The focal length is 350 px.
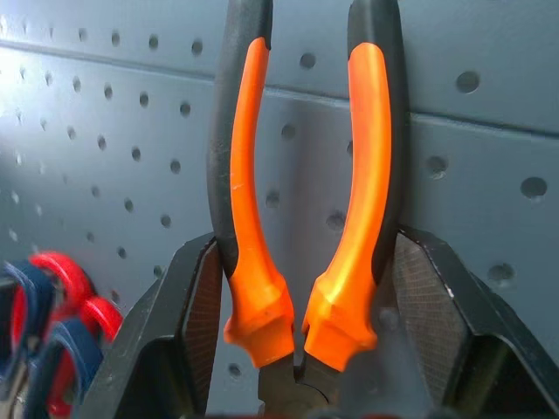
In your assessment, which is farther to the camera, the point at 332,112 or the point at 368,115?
the point at 332,112

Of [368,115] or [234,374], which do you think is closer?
[368,115]

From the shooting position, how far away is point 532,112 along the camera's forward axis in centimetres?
8.9

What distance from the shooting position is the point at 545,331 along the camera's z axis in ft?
0.300

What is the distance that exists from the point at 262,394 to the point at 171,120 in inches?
4.29

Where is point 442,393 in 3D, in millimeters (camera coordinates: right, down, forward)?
(34, 37, 69)

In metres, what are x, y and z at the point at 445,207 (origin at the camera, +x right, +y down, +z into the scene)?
(0.049, -0.001, 0.098)

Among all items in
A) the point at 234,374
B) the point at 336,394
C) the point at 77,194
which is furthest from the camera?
the point at 77,194

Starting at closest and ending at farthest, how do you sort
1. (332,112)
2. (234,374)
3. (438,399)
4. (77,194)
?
(438,399) < (332,112) < (234,374) < (77,194)

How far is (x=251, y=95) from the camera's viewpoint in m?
0.083

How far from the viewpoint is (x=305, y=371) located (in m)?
0.089

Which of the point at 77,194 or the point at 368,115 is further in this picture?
the point at 77,194

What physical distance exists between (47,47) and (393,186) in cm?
19.7

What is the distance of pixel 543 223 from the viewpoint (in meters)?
0.090

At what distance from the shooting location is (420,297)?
3.08 inches

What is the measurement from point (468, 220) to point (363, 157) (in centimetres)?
3.7

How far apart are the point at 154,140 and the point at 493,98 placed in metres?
0.124

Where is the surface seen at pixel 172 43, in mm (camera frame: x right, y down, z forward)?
(-42, -69, 141)

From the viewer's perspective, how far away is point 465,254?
0.318 feet

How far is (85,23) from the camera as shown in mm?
166

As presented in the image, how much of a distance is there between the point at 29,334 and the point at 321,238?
0.166 meters

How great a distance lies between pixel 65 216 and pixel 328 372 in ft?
0.533

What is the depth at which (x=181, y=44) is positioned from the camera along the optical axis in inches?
5.48
